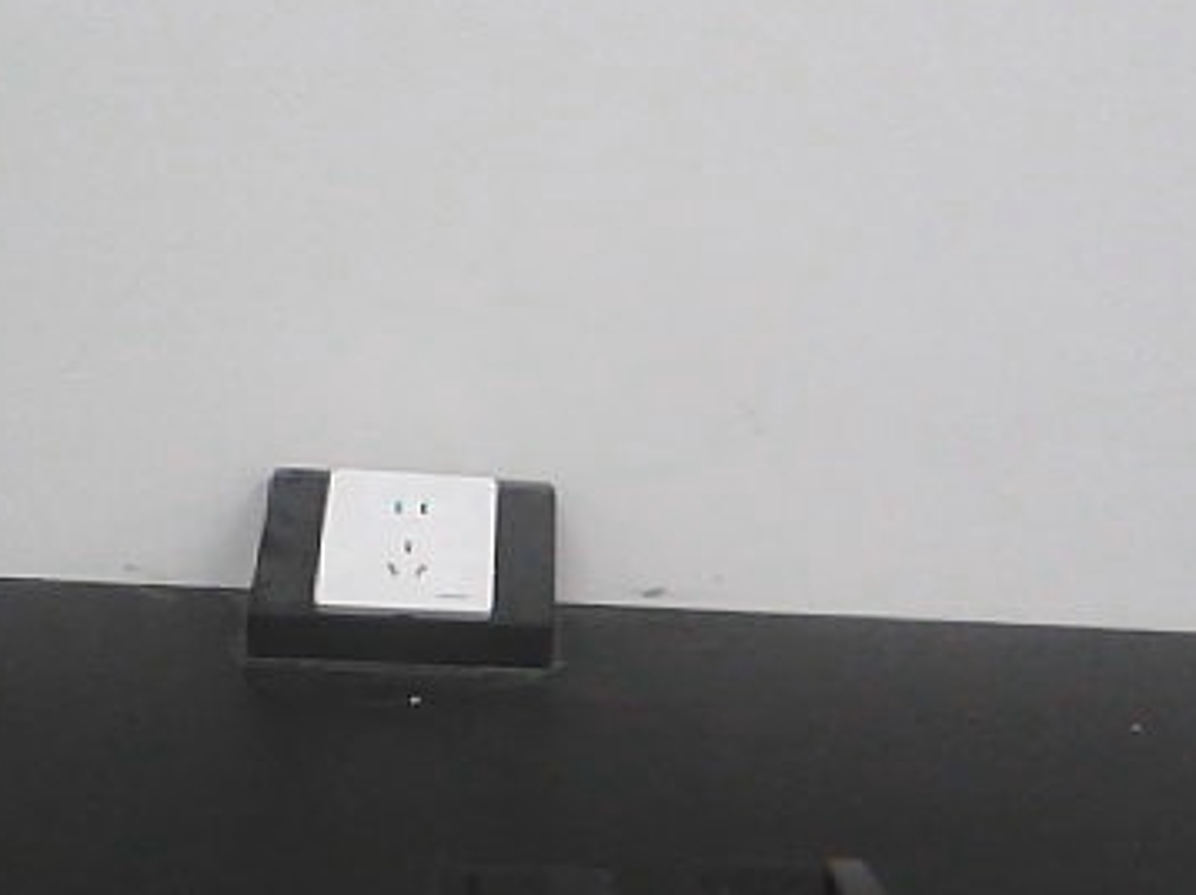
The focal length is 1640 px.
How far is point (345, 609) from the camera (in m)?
0.782
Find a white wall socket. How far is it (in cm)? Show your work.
Pixel: (405, 535)
Edges: (321, 539), (494, 549)
Span in pixels = √((494 − 321)² + (549 − 539)²) = 173 px
Physical span ≈ 8.5 cm
Distance from the camera = focal length × physical span / span in pixels = 1640 × 8.5 / 173 = 80.6 cm
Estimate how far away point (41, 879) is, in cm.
58.8
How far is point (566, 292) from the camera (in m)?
0.825
